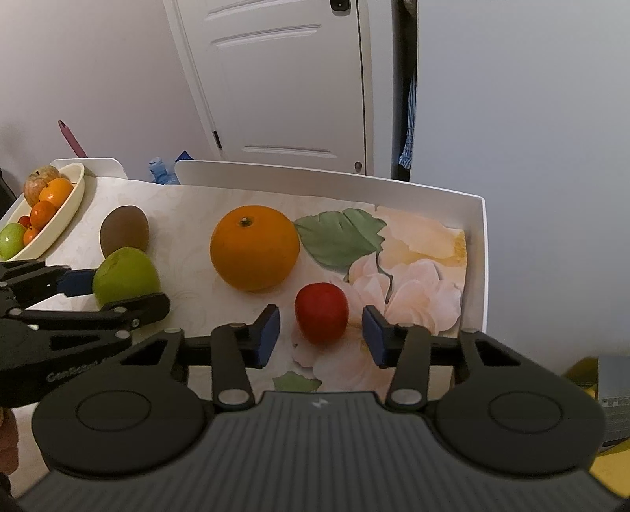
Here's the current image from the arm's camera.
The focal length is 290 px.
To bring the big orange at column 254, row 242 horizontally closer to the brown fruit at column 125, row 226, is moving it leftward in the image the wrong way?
no
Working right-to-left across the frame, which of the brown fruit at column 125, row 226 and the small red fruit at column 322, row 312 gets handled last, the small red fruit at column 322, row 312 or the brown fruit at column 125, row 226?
the brown fruit
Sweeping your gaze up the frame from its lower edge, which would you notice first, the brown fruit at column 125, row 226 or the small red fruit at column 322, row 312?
the small red fruit
